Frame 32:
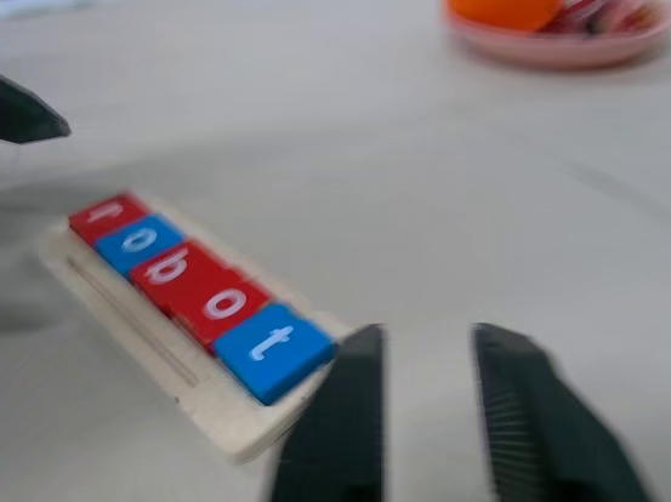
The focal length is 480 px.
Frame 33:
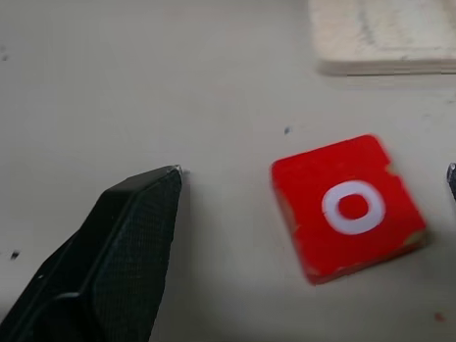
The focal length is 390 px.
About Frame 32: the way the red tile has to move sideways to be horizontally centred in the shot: right.
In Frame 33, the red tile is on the right.
